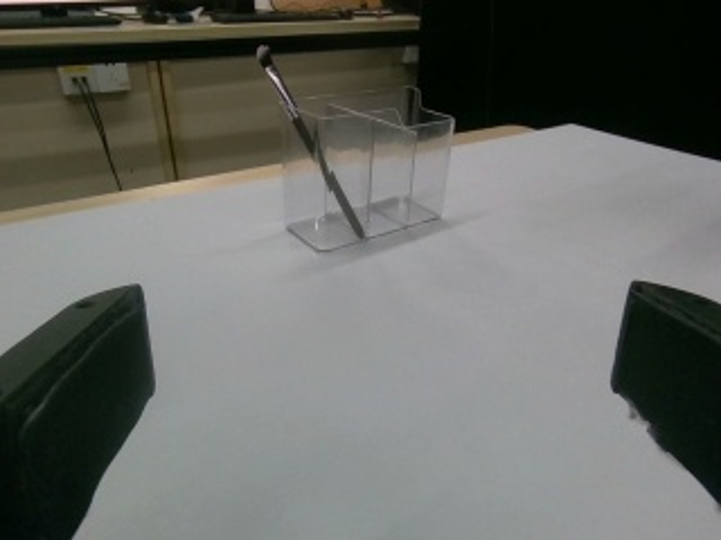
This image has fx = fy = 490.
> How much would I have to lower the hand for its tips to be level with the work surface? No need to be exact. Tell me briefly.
I'd estimate 0.11 m.
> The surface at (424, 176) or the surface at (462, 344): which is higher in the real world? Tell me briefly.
The surface at (424, 176) is higher.
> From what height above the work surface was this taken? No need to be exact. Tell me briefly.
It's 0.17 m up.
